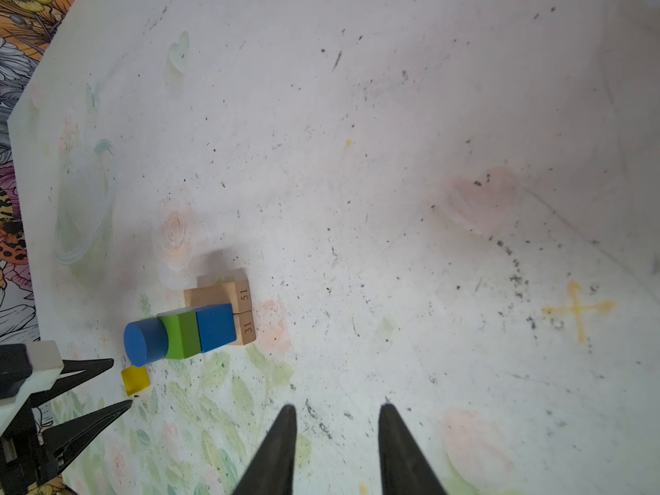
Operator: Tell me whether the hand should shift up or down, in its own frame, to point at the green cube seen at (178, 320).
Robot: Down.
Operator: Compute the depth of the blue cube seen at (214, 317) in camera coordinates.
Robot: Around 8.6 inches.
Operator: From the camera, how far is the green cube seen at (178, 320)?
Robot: Around 7.7 inches.
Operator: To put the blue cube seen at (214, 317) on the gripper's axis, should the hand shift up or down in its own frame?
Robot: Down.
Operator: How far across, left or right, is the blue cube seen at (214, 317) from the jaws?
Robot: Left by 3.7 inches.
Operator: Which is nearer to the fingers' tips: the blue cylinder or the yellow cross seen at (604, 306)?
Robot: The yellow cross.
